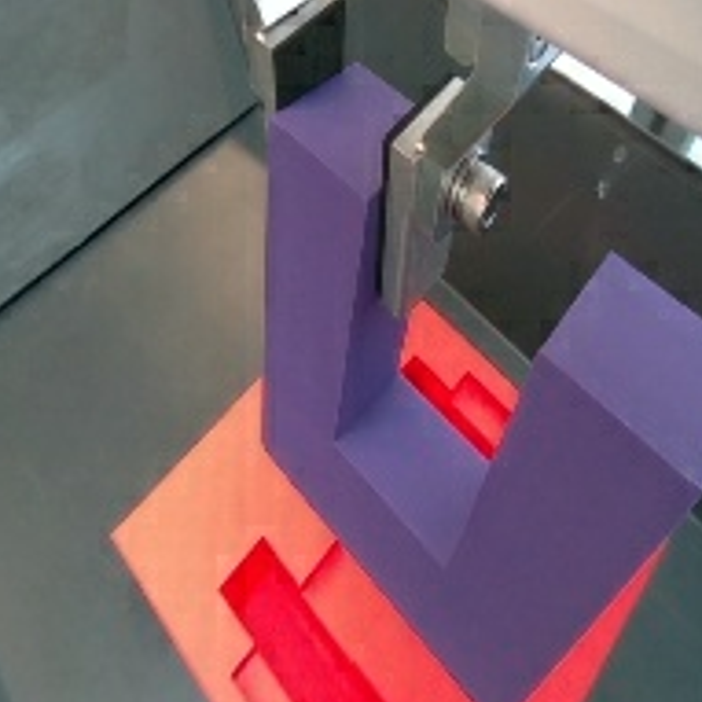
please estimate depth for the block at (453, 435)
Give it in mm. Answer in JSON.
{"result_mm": 177}
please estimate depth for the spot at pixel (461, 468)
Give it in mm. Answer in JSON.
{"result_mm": 171}
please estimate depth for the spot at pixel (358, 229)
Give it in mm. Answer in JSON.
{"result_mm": 125}
